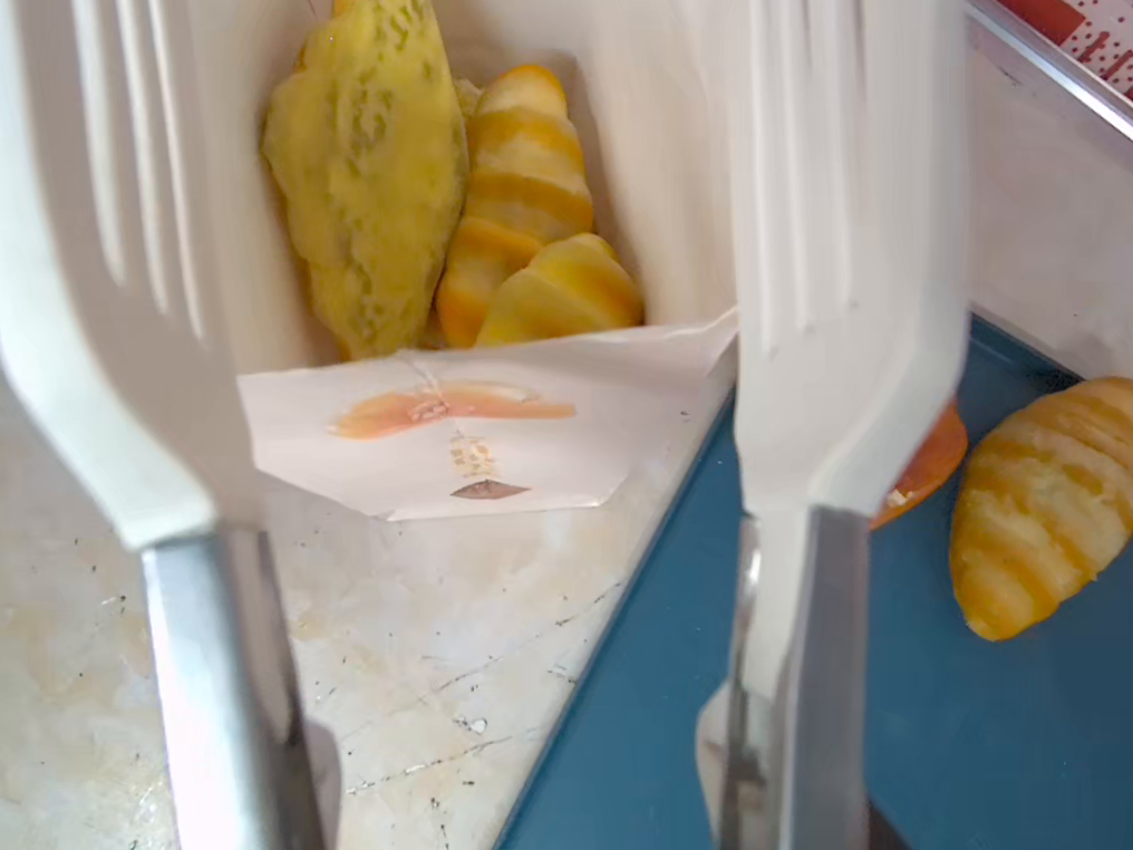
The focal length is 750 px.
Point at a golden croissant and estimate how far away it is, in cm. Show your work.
Location: (1048, 508)
Edges: (1036, 624), (1059, 390)
Apparent span = √((1059 − 1036)² + (624 − 390)²) = 235 px
Physical span ≈ 10.4 cm
Depth = focal length × physical span / apparent span = 750 × 10.4 / 235 = 33.2 cm
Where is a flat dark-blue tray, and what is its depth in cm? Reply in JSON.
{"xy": [957, 811], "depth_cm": 33.7}
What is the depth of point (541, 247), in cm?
24.6
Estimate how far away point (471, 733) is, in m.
0.345
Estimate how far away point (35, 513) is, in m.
0.364
